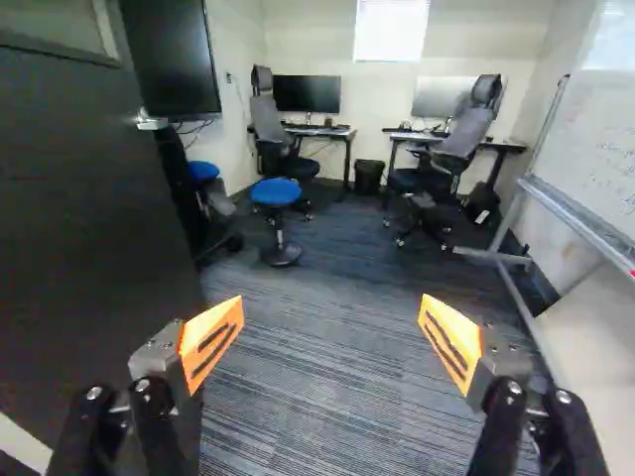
Give the true size of the dark monitor at column 296, row 93 along its longest axis. In centimetres, please. Format: JSON
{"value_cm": 79}
Estimate how far from the lens the whiteboard at column 585, row 159 is. In centimetres, please. Format: JSON
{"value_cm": 101}
So how far away from us is the dark monitor at column 296, row 93 in this picture (centimetres)? Format: JSON
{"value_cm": 272}
